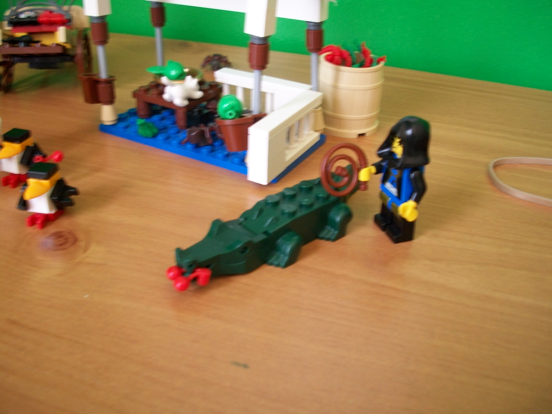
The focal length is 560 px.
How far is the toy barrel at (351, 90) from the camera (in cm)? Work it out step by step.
Opposite edges: (320, 55), (374, 132)
True size ~ 4.6 cm
Size in the image = sqrt((374 - 320)**2 + (132 - 55)**2) = 94 px
Depth = focal length * true size / size in the image = 560 * 4.6 / 94 = 27.4 cm
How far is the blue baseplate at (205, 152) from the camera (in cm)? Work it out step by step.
Opposite edges: (101, 124), (304, 159)
True size ~ 9.8 cm
Size in the image = sqrt((304 - 101)**2 + (159 - 124)**2) = 206 px
Depth = focal length * true size / size in the image = 560 * 9.8 / 206 = 26.6 cm
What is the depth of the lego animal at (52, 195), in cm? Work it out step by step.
Opposite edges: (27, 225), (75, 187)
True size ~ 2.2 cm
Size in the image = sqrt((75 - 27)**2 + (225 - 187)**2) = 61 px
Depth = focal length * true size / size in the image = 560 * 2.2 / 61 = 20.2 cm
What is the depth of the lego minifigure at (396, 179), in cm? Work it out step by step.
Opposite edges: (409, 116), (395, 242)
True size ~ 4.4 cm
Size in the image = sqrt((409 - 395)**2 + (242 - 116)**2) = 127 px
Depth = focal length * true size / size in the image = 560 * 4.4 / 127 = 19.4 cm
